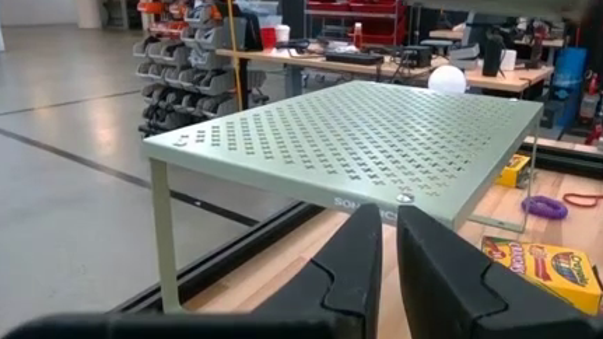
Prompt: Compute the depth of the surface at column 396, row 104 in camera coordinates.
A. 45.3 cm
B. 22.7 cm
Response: A

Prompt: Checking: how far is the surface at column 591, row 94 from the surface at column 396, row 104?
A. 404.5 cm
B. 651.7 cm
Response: A

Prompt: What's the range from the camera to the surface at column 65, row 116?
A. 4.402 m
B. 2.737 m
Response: A

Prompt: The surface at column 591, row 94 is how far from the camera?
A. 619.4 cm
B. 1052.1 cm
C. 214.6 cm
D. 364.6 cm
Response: D

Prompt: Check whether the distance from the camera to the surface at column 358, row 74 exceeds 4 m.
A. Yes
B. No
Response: B

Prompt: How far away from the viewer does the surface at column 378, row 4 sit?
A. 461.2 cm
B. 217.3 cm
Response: A

